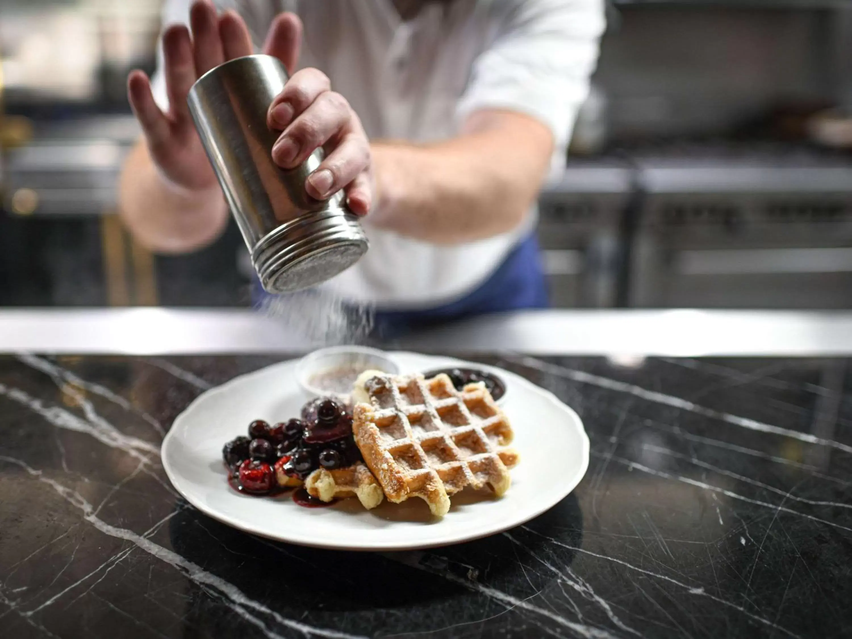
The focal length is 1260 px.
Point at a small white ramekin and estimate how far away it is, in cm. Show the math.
Location: (341, 359)
Endpoints: (296, 373), (390, 357)
Apparent span = √((390 - 296)² + (373 - 357)²) = 95 px
Real span ≈ 7.0 cm
Distance from the camera = focal length × real span / apparent span = 1260 × 7.0 / 95 = 92.8 cm
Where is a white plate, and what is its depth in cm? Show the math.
Location: (349, 520)
Endpoints: (165, 462), (584, 472)
Apparent span = √((584 - 165)² + (472 - 462)²) = 419 px
Real span ≈ 25.7 cm
Distance from the camera = focal length × real span / apparent span = 1260 × 25.7 / 419 = 77.3 cm
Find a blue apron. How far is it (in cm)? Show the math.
Location: (483, 301)
Endpoints: (258, 301), (542, 275)
Apparent span = √((542 - 258)² + (301 - 275)²) = 285 px
Real span ≈ 29.0 cm
Distance from the camera = focal length × real span / apparent span = 1260 × 29.0 / 285 = 128.2 cm
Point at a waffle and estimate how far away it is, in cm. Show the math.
Location: (432, 438)
Endpoints: (354, 412), (514, 463)
Apparent span = √((514 - 354)² + (463 - 412)²) = 168 px
Real span ≈ 10.6 cm
Distance from the camera = focal length × real span / apparent span = 1260 × 10.6 / 168 = 79.5 cm
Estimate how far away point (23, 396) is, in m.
0.923
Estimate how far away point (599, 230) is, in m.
1.665
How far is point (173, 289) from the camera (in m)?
1.763
